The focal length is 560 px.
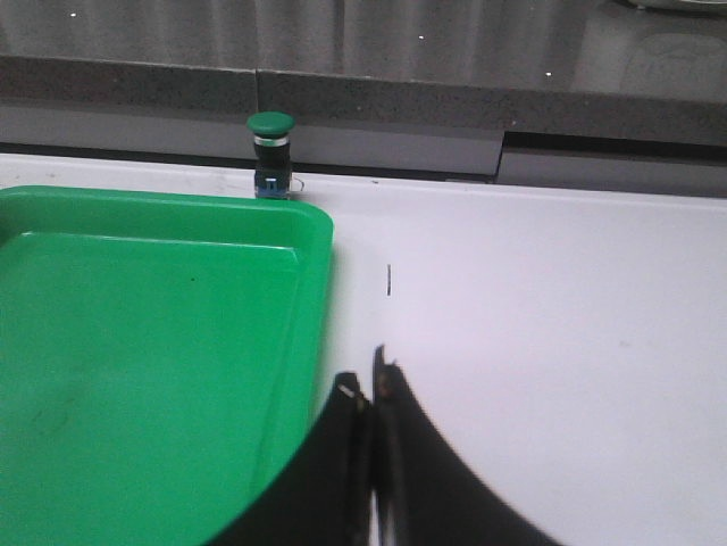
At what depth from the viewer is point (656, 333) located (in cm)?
36.9

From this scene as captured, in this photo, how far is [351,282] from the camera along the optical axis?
39.9 cm

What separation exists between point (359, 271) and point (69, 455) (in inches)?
8.51

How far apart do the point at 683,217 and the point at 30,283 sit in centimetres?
52.8

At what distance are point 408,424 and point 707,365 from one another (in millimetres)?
331

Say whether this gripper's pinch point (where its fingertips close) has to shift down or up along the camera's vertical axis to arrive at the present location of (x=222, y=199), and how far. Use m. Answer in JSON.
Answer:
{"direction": "up", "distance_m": 0.078}

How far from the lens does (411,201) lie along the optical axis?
506 mm

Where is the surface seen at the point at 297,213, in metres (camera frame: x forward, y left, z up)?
(0.419, 0.047, 0.035)

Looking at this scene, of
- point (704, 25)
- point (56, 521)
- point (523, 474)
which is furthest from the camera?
point (704, 25)

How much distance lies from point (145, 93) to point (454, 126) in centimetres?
27.7

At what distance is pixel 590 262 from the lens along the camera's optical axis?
17.20 inches

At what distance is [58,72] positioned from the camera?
49.2 cm

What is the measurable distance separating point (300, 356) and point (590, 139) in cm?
37.5

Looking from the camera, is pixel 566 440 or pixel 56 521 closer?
pixel 56 521

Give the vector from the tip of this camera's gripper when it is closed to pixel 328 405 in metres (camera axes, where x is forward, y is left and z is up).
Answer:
(-0.021, 0.008, 0.007)

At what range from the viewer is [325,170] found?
0.553m

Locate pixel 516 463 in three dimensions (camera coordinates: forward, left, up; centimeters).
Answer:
(28.1, -7.8, -10.1)

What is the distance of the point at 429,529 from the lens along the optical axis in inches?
2.49

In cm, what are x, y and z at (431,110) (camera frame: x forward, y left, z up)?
(49.9, -6.3, 13.2)

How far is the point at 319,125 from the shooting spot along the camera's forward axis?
0.518 m

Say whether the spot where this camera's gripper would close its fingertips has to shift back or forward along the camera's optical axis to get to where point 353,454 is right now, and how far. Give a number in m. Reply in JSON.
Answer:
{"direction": "back", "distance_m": 0.034}

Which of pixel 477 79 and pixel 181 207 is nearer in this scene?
pixel 181 207

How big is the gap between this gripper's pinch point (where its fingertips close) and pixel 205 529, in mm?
167

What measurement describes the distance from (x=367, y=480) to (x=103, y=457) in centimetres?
22.1

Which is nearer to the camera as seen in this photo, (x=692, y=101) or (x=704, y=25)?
(x=692, y=101)

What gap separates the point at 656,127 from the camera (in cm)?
49.7

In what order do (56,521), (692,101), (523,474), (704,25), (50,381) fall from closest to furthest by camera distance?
(56,521)
(523,474)
(50,381)
(692,101)
(704,25)
